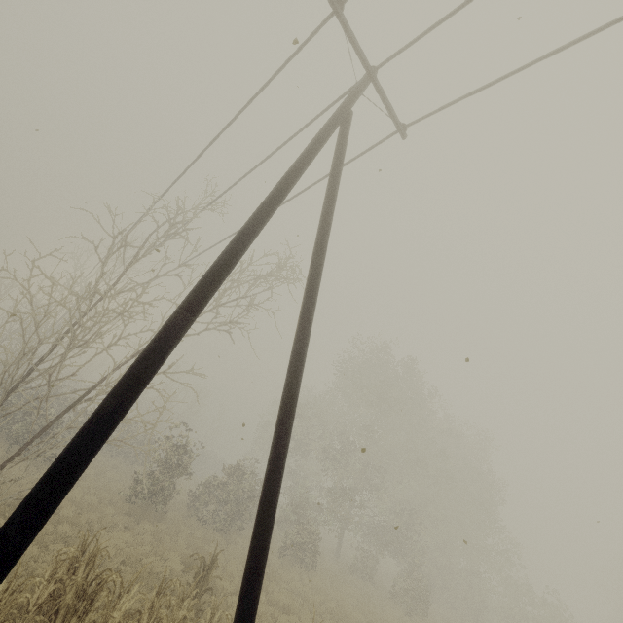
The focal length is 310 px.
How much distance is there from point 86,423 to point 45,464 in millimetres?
18470

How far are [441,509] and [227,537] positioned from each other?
59.7ft

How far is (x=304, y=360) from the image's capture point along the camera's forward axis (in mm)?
4660

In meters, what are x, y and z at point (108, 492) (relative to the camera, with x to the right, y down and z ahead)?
(-9.56, 8.51, 14.67)

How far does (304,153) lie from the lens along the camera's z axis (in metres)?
5.14

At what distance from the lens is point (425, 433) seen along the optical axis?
89.1 ft

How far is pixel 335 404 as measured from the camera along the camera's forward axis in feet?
106

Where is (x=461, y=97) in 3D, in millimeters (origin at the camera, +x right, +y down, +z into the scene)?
(3012, -4279, 6238)

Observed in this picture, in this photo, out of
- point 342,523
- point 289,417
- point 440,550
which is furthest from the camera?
point 440,550

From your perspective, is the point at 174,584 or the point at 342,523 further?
the point at 342,523

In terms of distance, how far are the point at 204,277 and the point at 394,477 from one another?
99.0ft

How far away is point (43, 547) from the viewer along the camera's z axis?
8.80 meters

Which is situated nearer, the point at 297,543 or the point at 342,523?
the point at 297,543

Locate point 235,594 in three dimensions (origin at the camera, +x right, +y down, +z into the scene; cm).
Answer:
(-279, 1033, 1138)

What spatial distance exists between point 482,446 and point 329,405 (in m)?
16.8

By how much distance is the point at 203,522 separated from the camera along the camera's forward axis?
58.3 feet

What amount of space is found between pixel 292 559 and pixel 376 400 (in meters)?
11.7

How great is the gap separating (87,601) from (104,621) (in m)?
0.68

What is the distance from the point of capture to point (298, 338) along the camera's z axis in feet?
15.4

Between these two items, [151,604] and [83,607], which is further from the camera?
[151,604]

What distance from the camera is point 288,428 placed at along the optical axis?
434 cm

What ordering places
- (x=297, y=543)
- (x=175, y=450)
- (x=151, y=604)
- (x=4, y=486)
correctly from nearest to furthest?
(x=151, y=604)
(x=4, y=486)
(x=175, y=450)
(x=297, y=543)
